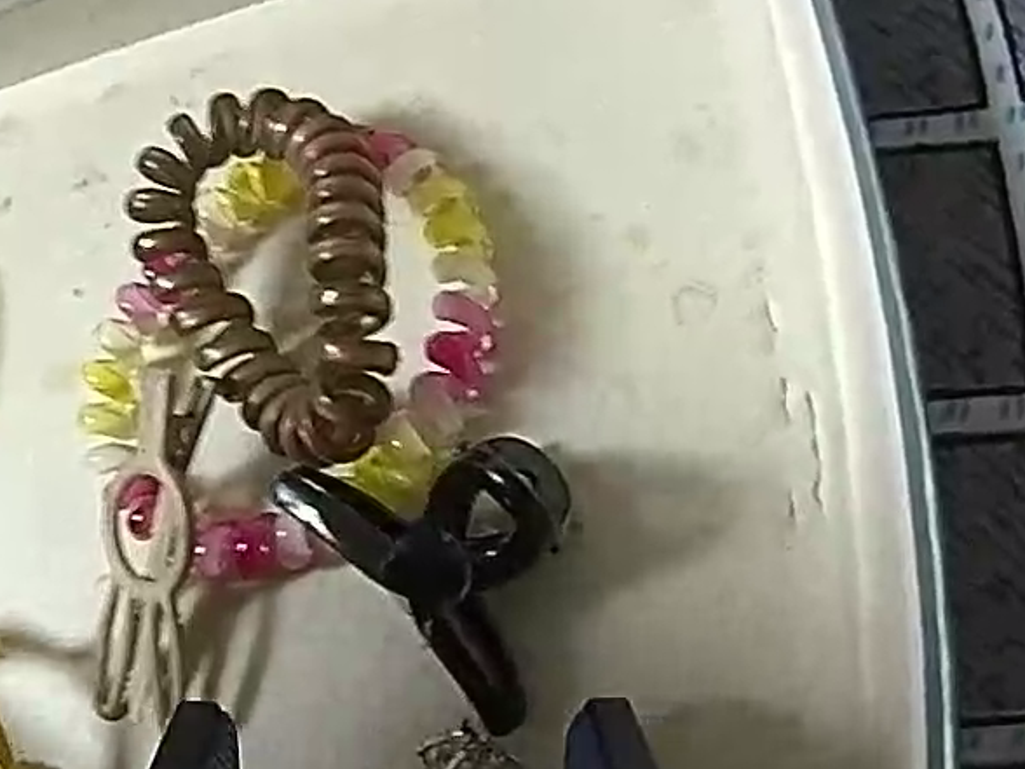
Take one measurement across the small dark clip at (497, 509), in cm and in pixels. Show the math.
Physical span: about 2.5 cm
Edge pixels: (402, 599), (551, 459)
Span in the image = sqrt((551 - 402)^2 + (599 - 459)^2) = 204 px
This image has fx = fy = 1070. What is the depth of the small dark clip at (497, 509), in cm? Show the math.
Depth = focal length * physical span / span in the image = 1070 * 2.5 / 204 = 13.1 cm
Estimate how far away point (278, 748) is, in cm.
15.0
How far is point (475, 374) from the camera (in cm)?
14.5
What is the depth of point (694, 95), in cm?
14.9
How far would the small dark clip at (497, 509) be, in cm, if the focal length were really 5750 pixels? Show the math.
Depth = focal length * physical span / span in the image = 5750 * 2.5 / 204 = 70.5 cm
